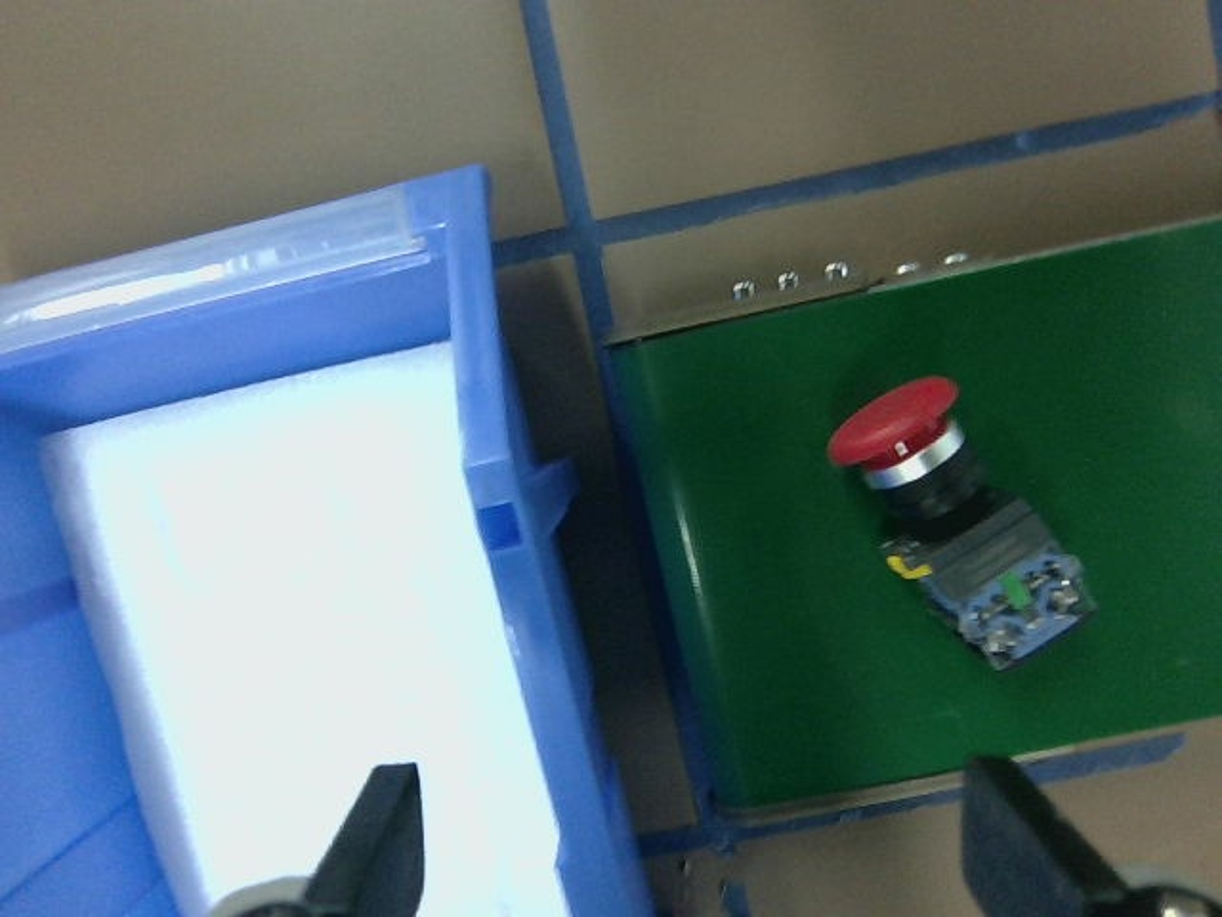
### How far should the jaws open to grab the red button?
Maybe 1.9 centimeters.

